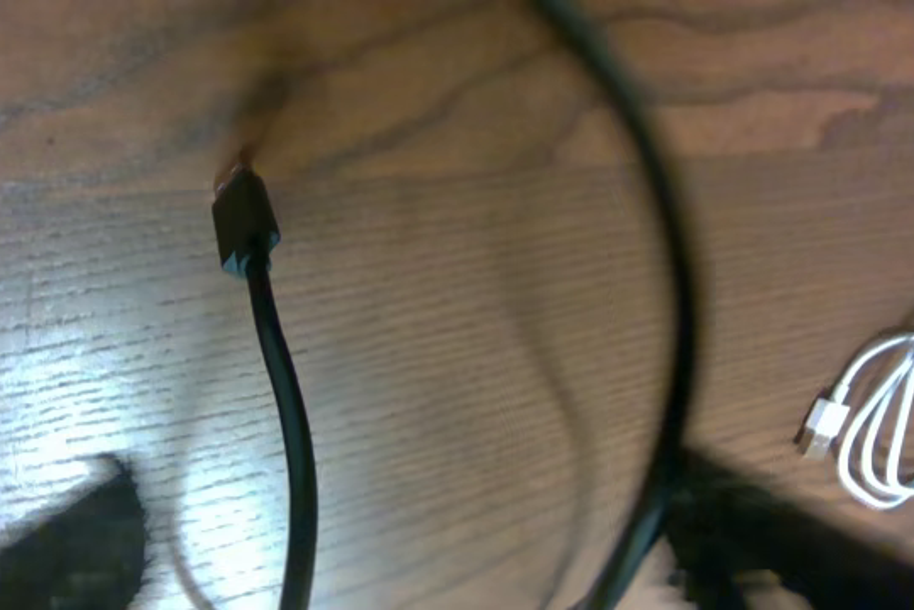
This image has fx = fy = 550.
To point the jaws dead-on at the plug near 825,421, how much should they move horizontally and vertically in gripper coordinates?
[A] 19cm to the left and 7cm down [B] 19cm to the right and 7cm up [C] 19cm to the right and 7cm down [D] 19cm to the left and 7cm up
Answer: C
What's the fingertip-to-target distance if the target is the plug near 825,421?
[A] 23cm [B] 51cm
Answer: A
